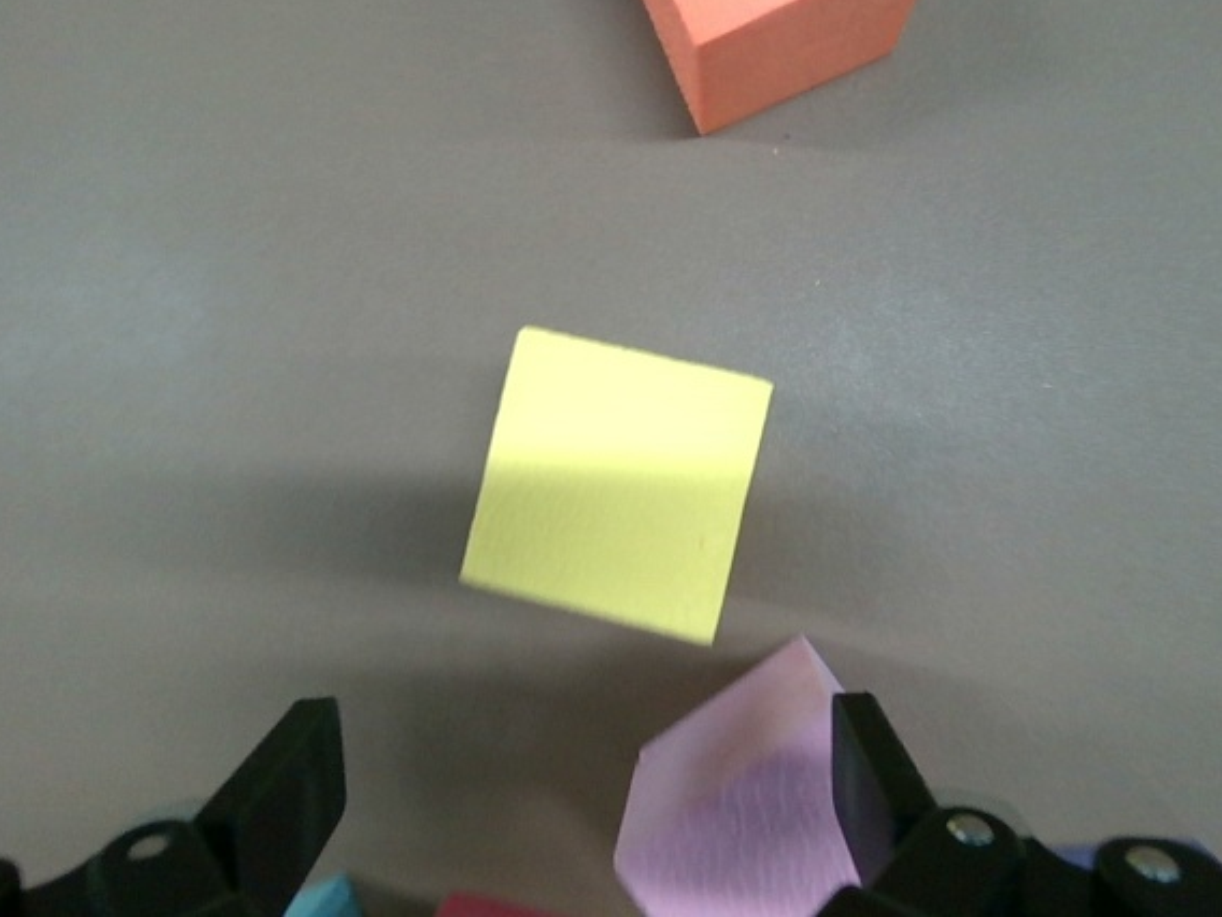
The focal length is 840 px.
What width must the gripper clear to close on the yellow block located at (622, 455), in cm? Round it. 6cm
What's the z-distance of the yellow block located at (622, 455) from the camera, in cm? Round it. 19cm
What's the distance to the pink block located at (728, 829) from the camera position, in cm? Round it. 18cm
